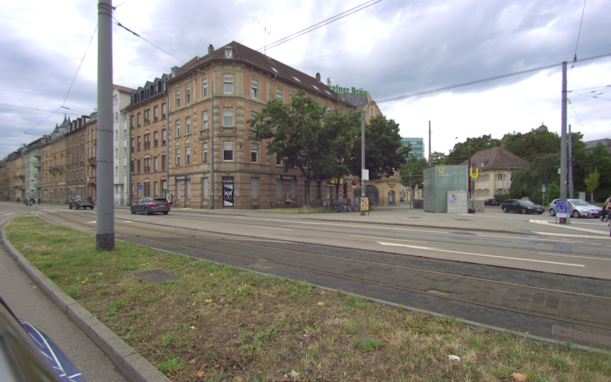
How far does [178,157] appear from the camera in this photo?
128ft

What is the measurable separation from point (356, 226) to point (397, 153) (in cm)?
2874

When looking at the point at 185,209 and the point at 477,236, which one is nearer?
the point at 477,236

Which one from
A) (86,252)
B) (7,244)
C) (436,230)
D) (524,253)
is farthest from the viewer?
(436,230)

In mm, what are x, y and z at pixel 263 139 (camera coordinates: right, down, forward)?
(-3691, -4837, 31220)

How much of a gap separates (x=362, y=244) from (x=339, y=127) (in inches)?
739

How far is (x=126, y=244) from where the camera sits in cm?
907

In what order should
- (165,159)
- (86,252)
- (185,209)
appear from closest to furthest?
(86,252), (185,209), (165,159)

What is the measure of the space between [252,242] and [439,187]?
22.4 m

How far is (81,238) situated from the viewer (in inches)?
400

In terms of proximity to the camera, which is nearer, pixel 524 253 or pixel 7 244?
pixel 524 253

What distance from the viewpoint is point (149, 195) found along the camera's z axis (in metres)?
43.4

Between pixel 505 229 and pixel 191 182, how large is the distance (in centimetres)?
3119

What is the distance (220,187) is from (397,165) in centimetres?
2248

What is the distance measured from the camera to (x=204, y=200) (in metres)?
35.1

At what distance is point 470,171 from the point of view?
32.4 meters

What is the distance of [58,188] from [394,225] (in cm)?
8422

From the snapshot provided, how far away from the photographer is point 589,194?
167ft

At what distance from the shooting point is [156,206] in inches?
996

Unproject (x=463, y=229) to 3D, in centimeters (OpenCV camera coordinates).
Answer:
(784, 188, 1530)

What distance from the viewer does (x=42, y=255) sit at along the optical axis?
7.54 m

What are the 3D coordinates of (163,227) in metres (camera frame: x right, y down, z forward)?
(-6.86, 1.81, 15.90)

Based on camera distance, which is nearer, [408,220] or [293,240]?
[293,240]
